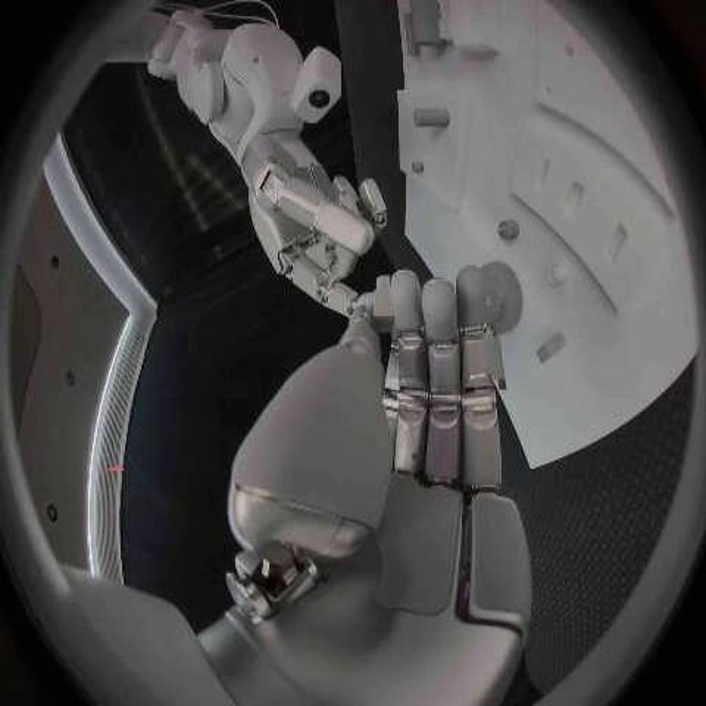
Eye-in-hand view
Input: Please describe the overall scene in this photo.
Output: A wide-angle, circular view shows a grey robotic hand with jointed fingers in the foreground, with a second light-coloured robotic arm and hand reaching in from the upper left. To the right is a large pale panel with small pegs, knobs and rectangular slots, next to a dark textured surface. A bright, ribbed strip runs along a dark area on the left.
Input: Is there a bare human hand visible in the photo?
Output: No, only robotic hands are visible.
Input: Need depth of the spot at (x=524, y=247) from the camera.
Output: ~5.1 inches.
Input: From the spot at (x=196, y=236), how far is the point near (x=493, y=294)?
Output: ~70.5 inches.
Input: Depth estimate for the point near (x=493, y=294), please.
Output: ~6.7 inches.
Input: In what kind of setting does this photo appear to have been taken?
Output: An indoor robotic workspace
